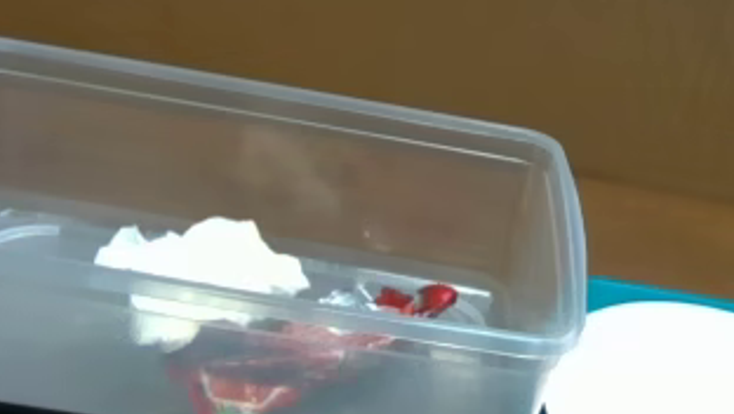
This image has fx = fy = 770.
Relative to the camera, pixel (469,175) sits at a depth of 40.2 centimeters.
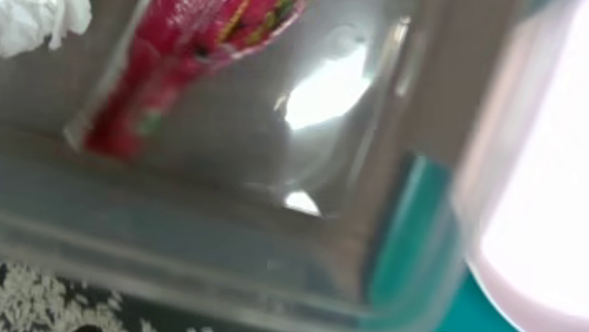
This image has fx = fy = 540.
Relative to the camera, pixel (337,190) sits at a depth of 25.6 centimeters.
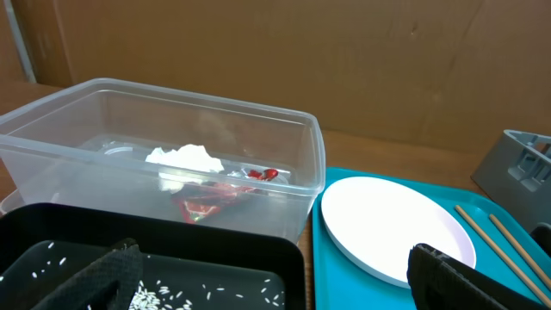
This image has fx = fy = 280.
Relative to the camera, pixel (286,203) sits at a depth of 25.4 centimeters.
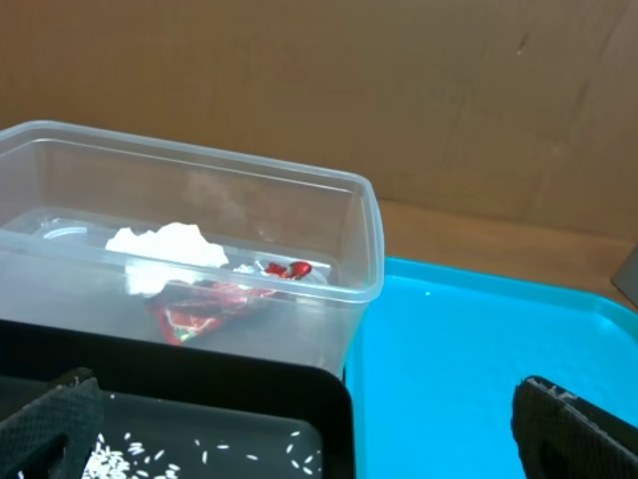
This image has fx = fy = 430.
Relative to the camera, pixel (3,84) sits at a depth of 58.5 centimeters.
